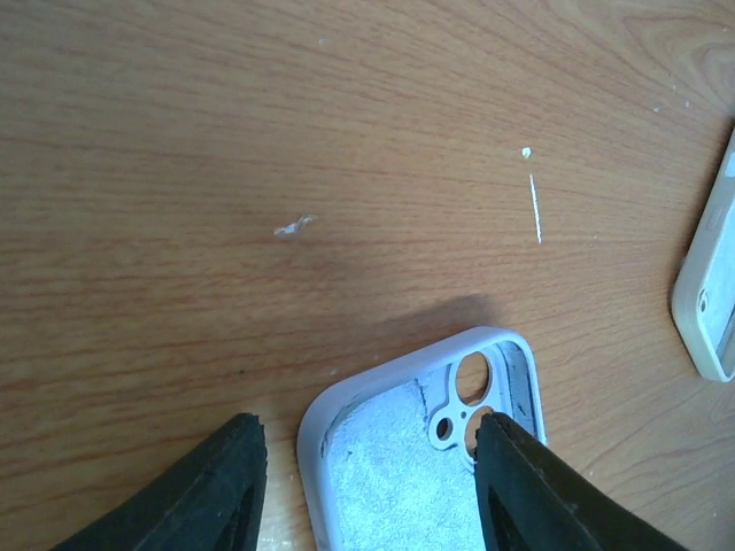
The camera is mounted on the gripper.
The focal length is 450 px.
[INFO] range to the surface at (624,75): 7.2 in
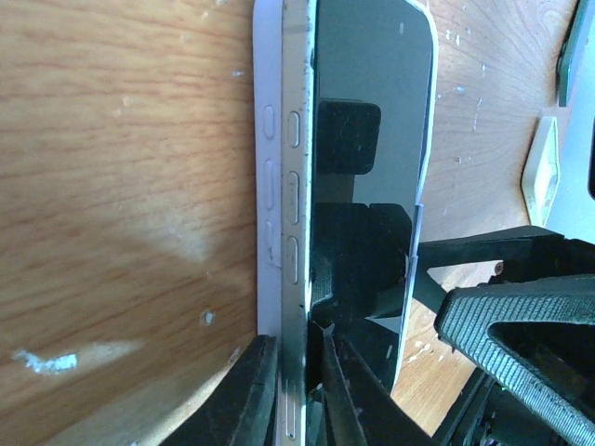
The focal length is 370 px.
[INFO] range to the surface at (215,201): 3.3 in
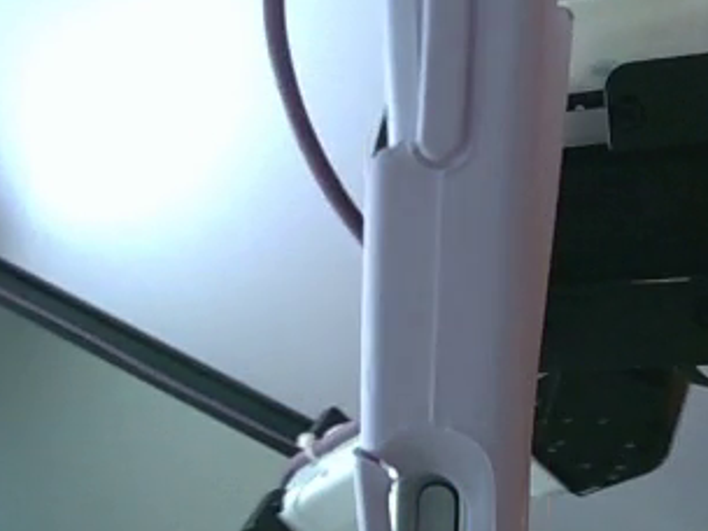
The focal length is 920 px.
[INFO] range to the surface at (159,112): 30.8 in
